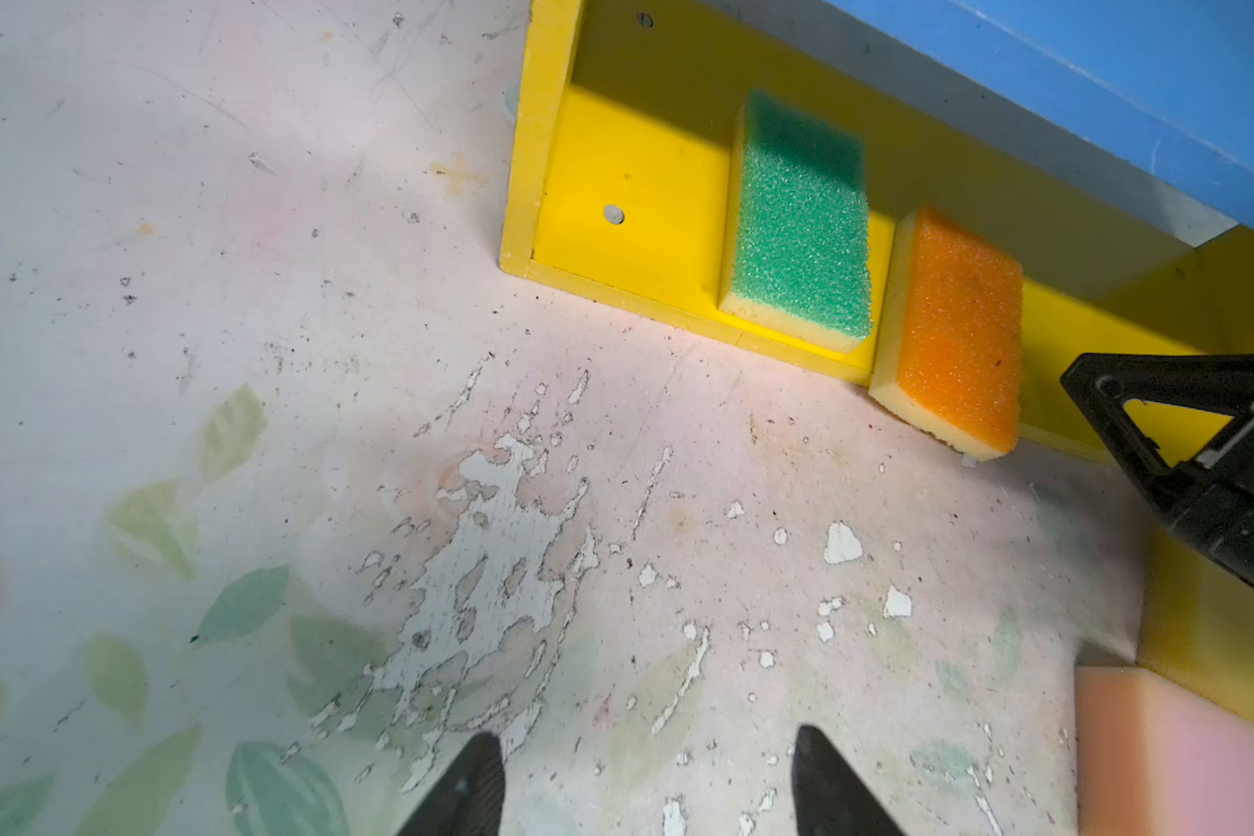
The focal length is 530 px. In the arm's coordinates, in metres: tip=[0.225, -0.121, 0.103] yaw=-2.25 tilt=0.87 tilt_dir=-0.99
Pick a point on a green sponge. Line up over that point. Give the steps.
Green sponge: pixel (796, 281)
Going straight down, the gripper lands at: (536, 706)
Error right in the picture ≈ 0.099 m
Error up in the picture ≈ 0.161 m
Picture right, in the arm's axes = (cos(yaw), sin(yaw)) = (cos(-2.25), sin(-2.25)) = (-0.628, -0.778)
Picture up, in the arm's axes = (-sin(yaw), cos(yaw)) = (0.778, -0.628)
Move = error right × picture right + error up × picture up = 0.099 × (-0.628, -0.778) + 0.161 × (0.778, -0.628) = (0.063, -0.178) m
New position = tip + move = (0.225, -0.121) + (0.063, -0.178) = (0.288, -0.299) m
Distance to move = √(0.063² + (-0.178)²) = 0.189 m
Lined up before moving (within 0.02 m)? 0.189 ≥ 0.02, so no
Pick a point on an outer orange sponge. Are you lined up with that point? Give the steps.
Outer orange sponge: pixel (954, 298)
Going straight down, the gripper lands at: (536, 706)
Error right in the picture ≈ 0.189 m
Error up in the picture ≈ 0.170 m
Picture right, in the arm's axes = (cos(yaw), sin(yaw)) = (cos(-2.25), sin(-2.25)) = (-0.628, -0.778)
Picture up, in the arm's axes = (-sin(yaw), cos(yaw)) = (0.778, -0.628)
Move = error right × picture right + error up × picture up = 0.189 × (-0.628, -0.778) + 0.170 × (0.778, -0.628) = (0.014, -0.254) m
New position = tip + move = (0.225, -0.121) + (0.014, -0.254) = (0.239, -0.375) m
Distance to move = √(0.014² + (-0.254)²) = 0.254 m
Lined up (within 0.02 m)? 0.254 ≥ 0.02, so no
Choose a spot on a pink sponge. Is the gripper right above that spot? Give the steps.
Pink sponge: pixel (1190, 784)
Going straight down, the gripper lands at: (536, 706)
Error right in the picture ≈ 0.275 m
Error up in the picture ≈ -0.034 m
Picture right, in the arm's axes = (cos(yaw), sin(yaw)) = (cos(-2.25), sin(-2.25)) = (-0.628, -0.778)
Picture up, in the arm's axes = (-sin(yaw), cos(yaw)) = (0.778, -0.628)
Move = error right × picture right + error up × picture up = 0.275 × (-0.628, -0.778) + (-0.034) × (0.778, -0.628) = (-0.199, -0.193) m
New position = tip + move = (0.225, -0.121) + (-0.199, -0.193) = (0.026, -0.314) m
Distance to move = √((-0.199)² + (-0.193)²) = 0.277 m
Lined up (within 0.02 m)? 0.277 ≥ 0.02, so no
